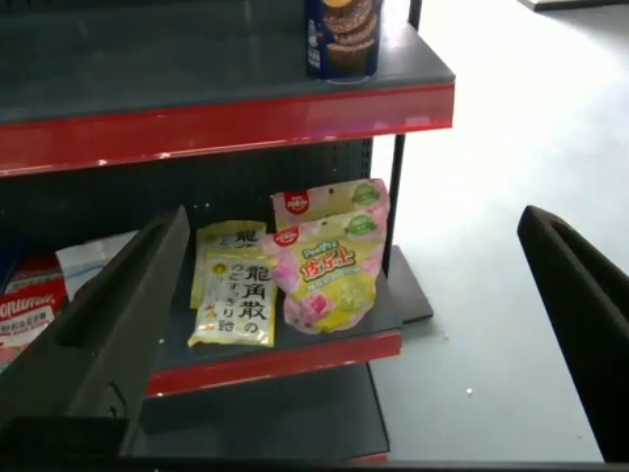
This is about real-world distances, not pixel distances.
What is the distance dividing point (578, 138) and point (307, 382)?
1865 millimetres

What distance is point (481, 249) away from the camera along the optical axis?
5.299 ft

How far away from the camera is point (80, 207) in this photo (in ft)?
2.651

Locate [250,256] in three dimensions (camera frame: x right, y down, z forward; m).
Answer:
(-0.115, 0.037, 0.789)

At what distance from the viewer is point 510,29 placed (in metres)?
2.962

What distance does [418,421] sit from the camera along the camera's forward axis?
1.188m

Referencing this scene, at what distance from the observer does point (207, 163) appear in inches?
31.51

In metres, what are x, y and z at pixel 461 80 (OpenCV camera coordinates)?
(0.841, -0.887, 2.454)

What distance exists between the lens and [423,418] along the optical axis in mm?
1194

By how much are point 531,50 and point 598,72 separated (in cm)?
42.2

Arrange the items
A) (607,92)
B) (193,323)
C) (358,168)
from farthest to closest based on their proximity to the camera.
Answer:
(607,92), (358,168), (193,323)

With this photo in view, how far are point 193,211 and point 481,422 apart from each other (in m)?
0.956

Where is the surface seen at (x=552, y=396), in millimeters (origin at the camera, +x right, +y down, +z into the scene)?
(681, 460, 1230)

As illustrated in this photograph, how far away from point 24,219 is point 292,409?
697mm

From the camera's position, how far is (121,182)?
31.26 inches

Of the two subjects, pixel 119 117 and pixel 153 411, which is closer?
pixel 119 117

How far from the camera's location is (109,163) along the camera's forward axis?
37.2 centimetres

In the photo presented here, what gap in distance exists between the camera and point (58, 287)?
718 mm

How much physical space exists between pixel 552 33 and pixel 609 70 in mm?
541

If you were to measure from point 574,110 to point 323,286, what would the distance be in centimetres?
223.3

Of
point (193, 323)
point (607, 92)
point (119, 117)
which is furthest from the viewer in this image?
point (607, 92)

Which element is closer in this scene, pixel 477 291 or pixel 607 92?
pixel 477 291

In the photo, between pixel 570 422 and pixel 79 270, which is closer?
pixel 79 270
